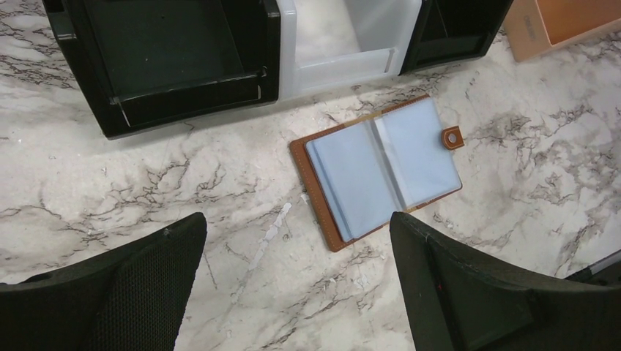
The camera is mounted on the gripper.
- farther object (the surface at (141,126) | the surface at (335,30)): The surface at (335,30).
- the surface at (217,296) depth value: 243 millimetres.
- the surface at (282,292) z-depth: 262 millimetres.
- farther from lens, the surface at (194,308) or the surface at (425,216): The surface at (425,216).
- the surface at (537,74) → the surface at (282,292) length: 431 millimetres.
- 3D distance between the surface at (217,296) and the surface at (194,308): 18 millimetres.
